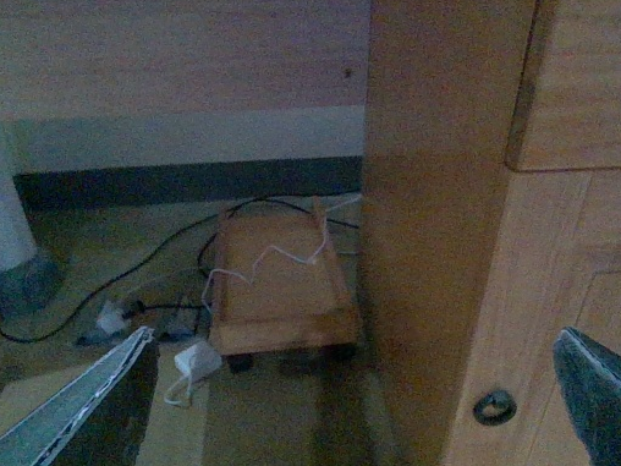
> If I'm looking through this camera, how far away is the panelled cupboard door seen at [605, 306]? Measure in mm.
413 millimeters
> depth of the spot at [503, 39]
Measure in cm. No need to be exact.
33 centimeters
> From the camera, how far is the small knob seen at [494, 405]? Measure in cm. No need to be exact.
47 centimeters
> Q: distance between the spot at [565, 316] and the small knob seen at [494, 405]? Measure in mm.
116 millimeters
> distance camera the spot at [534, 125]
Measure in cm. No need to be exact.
32 centimeters
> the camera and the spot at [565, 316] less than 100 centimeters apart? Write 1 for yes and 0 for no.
1
